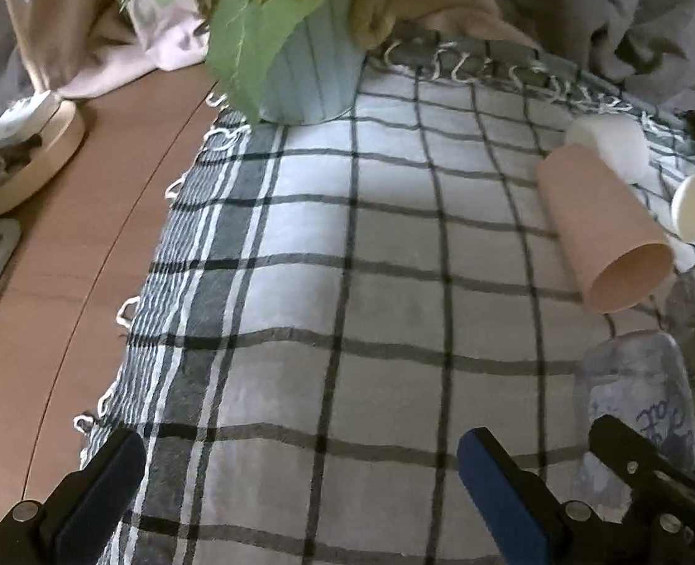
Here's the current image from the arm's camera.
**Question:** nearer the camera? the checked cloth @ <336, 306> or the sunflower vase @ <305, 69>
**Answer:** checked cloth

**Question:** distance from camera to the point at <501, 403> (millimetres)?
**Answer:** 185

**Question:** what is distance of the point at <266, 370> to the camera
Report lengths in millimetres.
**Answer:** 191

**Question:** Does the point at <226, 365> or the point at <117, 237> sit farther from the camera?
**Answer:** point at <117, 237>

